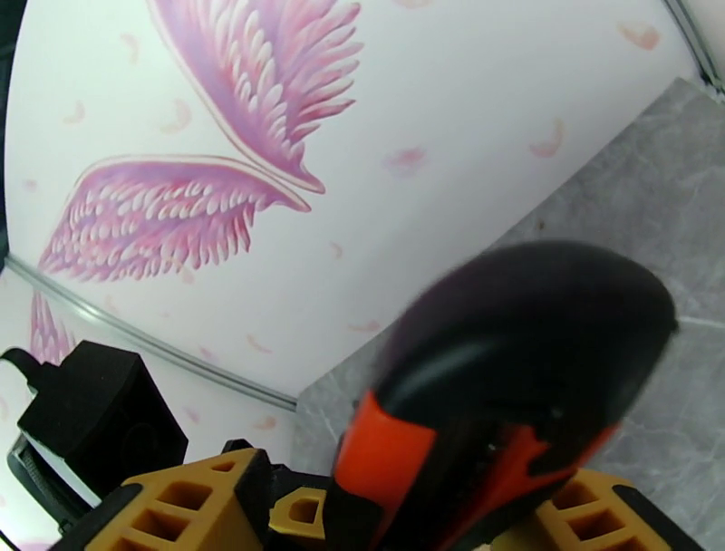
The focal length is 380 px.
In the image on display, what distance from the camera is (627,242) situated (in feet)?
1.227

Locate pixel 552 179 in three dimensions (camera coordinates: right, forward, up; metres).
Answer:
(0.264, 0.507, 0.143)

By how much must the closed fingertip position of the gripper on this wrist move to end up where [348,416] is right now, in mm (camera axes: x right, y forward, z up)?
(-53, 640, -229)

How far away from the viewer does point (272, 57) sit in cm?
40.7

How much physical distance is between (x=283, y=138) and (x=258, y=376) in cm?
65.5

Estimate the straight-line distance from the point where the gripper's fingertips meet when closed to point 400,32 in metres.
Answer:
0.447

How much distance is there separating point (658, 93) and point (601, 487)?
575mm

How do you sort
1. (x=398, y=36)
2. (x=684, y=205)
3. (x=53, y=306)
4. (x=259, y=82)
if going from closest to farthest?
(x=684, y=205) < (x=398, y=36) < (x=259, y=82) < (x=53, y=306)

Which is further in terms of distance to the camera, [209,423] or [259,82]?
[209,423]

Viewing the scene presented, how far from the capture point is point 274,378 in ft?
3.080

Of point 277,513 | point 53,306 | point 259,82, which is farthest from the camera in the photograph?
point 53,306

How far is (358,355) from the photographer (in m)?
0.806

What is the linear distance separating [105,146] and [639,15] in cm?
83.1

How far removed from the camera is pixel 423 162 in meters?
0.509

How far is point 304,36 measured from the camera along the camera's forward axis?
1.271ft

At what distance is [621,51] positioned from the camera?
0.349 meters

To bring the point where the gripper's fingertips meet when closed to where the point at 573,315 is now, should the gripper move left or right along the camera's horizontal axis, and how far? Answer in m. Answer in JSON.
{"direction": "right", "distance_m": 0.020}

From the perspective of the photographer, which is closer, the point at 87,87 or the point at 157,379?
the point at 87,87

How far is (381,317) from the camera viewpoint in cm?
74.1

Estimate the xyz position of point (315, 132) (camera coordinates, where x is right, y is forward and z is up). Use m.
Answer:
(-0.078, 0.484, 0.193)

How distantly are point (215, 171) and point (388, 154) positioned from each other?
0.858ft

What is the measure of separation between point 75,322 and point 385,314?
79.2 cm

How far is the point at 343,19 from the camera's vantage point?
37.2 cm

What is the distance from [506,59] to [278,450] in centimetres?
98.7

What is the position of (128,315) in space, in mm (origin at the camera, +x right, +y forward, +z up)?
(-609, 795, -96)

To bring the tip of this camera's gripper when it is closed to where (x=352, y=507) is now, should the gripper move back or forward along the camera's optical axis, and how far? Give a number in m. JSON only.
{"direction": "back", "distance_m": 0.027}

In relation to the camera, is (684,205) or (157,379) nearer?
(684,205)
